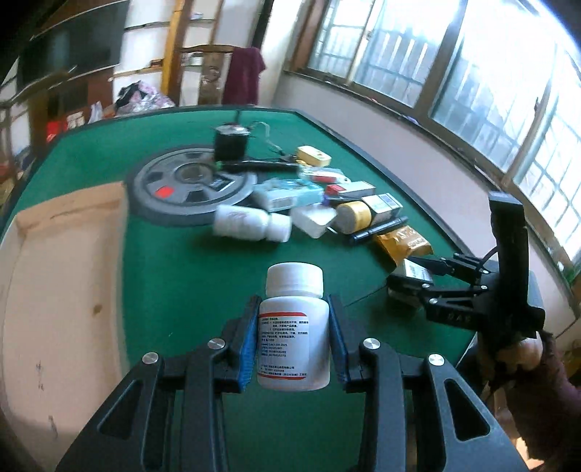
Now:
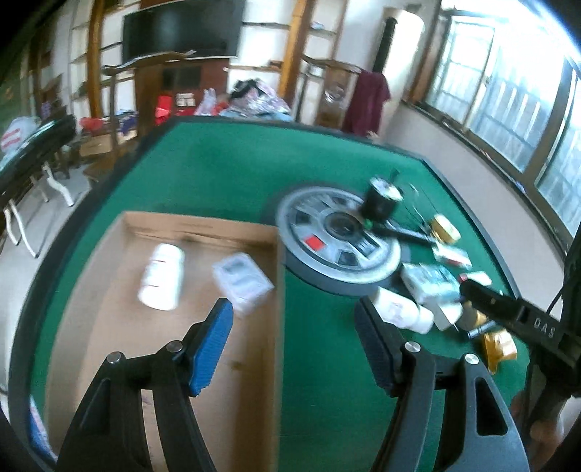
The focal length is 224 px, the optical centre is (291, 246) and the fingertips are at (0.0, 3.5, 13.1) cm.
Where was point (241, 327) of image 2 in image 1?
[100, 275]
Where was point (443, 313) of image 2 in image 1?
[305, 216]
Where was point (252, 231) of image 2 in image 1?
[104, 194]
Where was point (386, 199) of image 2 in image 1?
[229, 137]
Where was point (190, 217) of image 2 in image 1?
[56, 198]
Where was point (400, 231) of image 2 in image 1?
[252, 162]
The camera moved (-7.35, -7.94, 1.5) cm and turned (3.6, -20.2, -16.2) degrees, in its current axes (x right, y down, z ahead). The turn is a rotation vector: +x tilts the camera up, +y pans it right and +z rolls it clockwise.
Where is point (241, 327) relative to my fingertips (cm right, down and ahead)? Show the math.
Same point in image 1: (100, 275)
Lens distortion: too large to triangulate
Depth by eye ~ 18.9 cm
Right of the camera ~ -4.5 cm
Down from the camera ~ 7.2 cm
Offset = (right, down, depth) - fingertips = (-4.5, 7.2, 18.9) - (0.0, 3.5, 13.1) = (-4.5, 3.7, 5.8) cm
Between the fingers? no
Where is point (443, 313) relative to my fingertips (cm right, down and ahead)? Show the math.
Same point in image 1: (305, 216)
Lens distortion: too large to triangulate
Depth by eye ~ 21.5 cm
Right of the camera ~ 18.4 cm
Down from the camera ~ 8.0 cm
Offset = (right, down, depth) - fingertips = (18.4, 8.0, 21.5) - (0.0, 3.5, 13.1) = (18.4, 4.5, 8.4) cm
Between the fingers? no
